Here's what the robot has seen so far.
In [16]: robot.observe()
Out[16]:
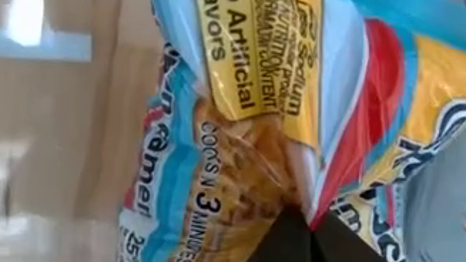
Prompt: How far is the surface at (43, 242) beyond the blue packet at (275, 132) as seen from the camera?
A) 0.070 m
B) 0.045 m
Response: A) 0.070 m

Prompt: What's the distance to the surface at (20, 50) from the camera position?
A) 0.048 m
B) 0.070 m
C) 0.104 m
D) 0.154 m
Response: D) 0.154 m

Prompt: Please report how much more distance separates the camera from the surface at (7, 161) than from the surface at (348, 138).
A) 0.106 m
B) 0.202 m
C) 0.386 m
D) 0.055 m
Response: D) 0.055 m

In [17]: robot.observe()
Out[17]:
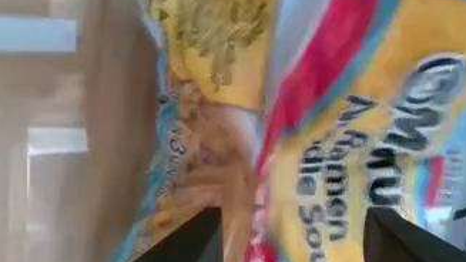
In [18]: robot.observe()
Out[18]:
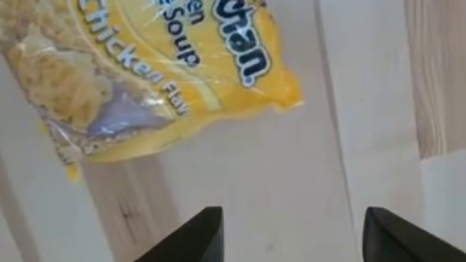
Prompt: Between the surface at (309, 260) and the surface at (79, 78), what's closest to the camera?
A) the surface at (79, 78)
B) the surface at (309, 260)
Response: A) the surface at (79, 78)

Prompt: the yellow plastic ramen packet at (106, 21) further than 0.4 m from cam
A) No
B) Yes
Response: A) No

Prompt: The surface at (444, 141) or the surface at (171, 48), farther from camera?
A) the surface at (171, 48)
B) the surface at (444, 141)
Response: B) the surface at (444, 141)

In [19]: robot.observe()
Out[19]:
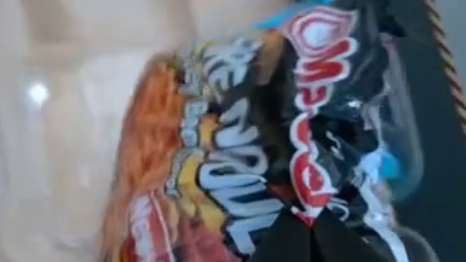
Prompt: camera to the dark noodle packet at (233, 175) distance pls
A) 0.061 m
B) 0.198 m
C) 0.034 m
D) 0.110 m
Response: D) 0.110 m

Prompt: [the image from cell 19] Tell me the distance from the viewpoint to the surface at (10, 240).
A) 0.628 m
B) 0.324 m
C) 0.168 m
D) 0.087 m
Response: B) 0.324 m

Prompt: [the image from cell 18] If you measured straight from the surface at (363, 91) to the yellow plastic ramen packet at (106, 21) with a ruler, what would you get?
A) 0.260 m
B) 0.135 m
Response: B) 0.135 m

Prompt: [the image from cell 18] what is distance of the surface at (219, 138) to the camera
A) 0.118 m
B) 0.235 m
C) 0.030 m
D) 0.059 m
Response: B) 0.235 m

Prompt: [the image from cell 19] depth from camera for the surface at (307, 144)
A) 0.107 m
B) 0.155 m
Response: A) 0.107 m

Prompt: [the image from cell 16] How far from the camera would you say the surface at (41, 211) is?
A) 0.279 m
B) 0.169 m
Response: B) 0.169 m

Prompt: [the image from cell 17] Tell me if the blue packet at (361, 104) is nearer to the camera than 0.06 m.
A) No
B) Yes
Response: A) No

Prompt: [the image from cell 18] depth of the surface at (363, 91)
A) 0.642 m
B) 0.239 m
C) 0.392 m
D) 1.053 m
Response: B) 0.239 m

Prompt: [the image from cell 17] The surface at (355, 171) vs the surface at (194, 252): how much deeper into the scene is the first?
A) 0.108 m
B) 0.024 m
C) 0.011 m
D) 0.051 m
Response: D) 0.051 m

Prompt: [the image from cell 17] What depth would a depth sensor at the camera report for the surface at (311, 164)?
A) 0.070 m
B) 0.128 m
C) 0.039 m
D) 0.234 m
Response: B) 0.128 m

